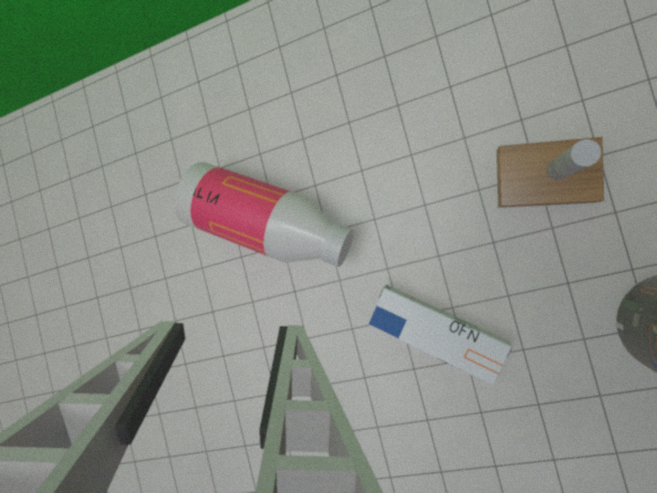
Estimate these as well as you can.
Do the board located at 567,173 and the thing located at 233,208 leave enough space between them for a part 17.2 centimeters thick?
No.
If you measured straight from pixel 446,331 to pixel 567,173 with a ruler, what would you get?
12.8 centimeters.
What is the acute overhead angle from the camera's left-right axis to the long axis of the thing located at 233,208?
19°.
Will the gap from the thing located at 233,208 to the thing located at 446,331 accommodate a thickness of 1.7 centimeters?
Yes.
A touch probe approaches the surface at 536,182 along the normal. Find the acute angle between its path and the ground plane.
90°.
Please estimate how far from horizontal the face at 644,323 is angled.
90°.
